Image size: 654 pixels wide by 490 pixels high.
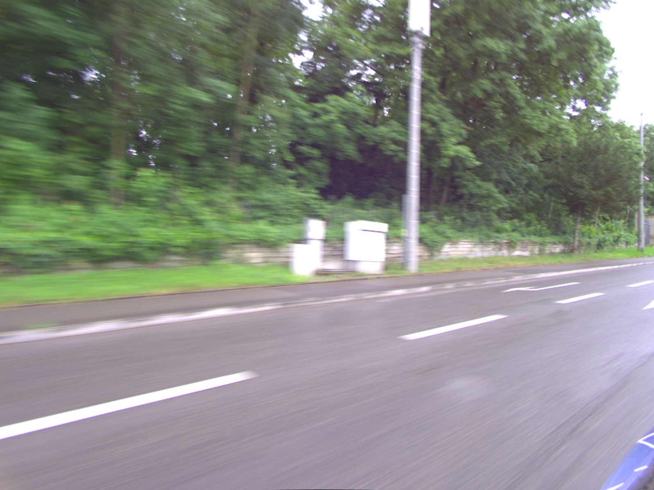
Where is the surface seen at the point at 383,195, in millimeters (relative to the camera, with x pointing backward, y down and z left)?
(-24154, -2835, -3359)

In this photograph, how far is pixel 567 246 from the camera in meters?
28.9

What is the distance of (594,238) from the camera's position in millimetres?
31262

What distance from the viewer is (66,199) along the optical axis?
11.7 m

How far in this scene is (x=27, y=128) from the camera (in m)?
10.9

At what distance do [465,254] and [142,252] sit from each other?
1566cm

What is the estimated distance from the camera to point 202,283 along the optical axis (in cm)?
1040

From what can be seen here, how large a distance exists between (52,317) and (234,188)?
985 centimetres

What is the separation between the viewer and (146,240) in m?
10.8

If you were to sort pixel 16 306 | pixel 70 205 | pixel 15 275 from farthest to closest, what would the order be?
pixel 70 205, pixel 15 275, pixel 16 306

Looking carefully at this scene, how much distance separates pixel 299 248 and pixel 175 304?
17.9ft

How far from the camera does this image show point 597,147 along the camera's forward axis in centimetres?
2656

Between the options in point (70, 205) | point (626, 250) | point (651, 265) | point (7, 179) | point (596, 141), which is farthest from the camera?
point (626, 250)

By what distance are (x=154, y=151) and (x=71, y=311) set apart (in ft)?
25.0

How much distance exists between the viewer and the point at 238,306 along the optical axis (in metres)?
8.23

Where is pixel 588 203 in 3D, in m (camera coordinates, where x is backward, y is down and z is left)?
(-27.62, -2.70, -17.77)

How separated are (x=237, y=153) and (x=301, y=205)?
129 inches

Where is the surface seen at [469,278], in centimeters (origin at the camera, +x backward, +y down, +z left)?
(-1418, 111, -496)

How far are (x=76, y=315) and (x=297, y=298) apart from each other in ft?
14.2

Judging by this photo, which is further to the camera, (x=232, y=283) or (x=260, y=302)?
(x=232, y=283)

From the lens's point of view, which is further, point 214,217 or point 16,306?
point 214,217

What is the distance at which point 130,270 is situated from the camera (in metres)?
11.0

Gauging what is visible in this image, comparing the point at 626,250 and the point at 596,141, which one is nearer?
the point at 596,141
